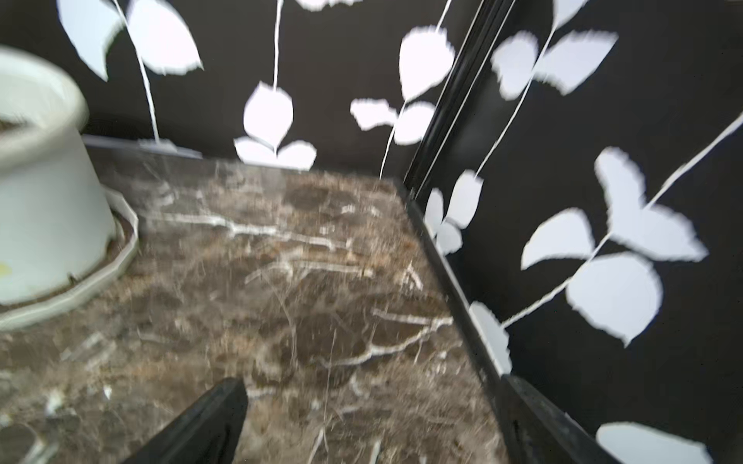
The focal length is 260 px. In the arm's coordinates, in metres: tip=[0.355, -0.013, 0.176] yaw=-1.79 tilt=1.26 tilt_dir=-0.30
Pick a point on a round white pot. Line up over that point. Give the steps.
Round white pot: at (65, 231)
Spot straight below the gripper: (314, 461)
Error right in the picture ≈ -0.241 m
Error up in the picture ≈ 0.128 m
Picture right, in the arm's axes = (cos(yaw), sin(yaw)) = (cos(-1.79), sin(-1.79)) = (-0.217, -0.976)
Picture up, in the arm's axes = (-sin(yaw), cos(yaw)) = (0.976, -0.217)
Move = error right × picture right + error up × picture up = -0.241 × (-0.217, -0.976) + 0.128 × (0.976, -0.217) = (0.177, 0.207) m
Target = tip + move = (0.355, -0.013) + (0.177, 0.207) = (0.532, 0.194) m
Length of the move = √(0.177² + 0.207²) = 0.272 m
Lined up before the move (within 0.02 m)? 0.272 ≥ 0.02, so no
